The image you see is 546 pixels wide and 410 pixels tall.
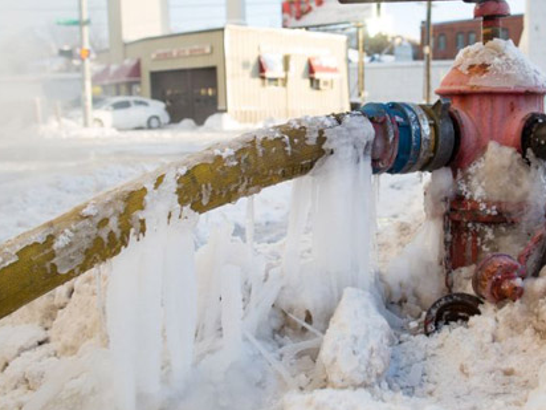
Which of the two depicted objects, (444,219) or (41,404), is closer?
(41,404)

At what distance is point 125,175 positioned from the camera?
26.0ft

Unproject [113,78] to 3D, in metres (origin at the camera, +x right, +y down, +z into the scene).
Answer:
(-7.37, -5.84, 29.81)

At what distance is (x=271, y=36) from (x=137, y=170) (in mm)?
19123

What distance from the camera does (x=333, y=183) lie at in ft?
8.76

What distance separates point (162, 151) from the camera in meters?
11.9

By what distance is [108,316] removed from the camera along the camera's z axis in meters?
2.20

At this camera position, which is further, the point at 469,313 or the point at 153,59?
the point at 153,59

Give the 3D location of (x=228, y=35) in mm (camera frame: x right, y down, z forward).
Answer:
(-1711, -6604, 24702)

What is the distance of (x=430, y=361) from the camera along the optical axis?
7.65 feet

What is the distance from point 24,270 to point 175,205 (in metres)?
0.53

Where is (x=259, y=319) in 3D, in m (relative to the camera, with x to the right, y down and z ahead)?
(-0.06, 0.47, 2.64)

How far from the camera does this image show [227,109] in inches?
985

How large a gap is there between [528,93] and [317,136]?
3.41 feet

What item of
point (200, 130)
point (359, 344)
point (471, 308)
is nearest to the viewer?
point (359, 344)

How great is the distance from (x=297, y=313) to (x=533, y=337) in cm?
97

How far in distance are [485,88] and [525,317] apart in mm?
1059

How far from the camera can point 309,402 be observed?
1.85 meters

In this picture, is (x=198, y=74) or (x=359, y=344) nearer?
(x=359, y=344)

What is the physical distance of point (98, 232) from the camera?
2.15 metres

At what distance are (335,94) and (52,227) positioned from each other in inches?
1085

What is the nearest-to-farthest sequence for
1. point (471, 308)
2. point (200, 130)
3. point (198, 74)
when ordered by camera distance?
point (471, 308) < point (200, 130) < point (198, 74)

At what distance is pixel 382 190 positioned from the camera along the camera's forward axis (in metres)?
7.28
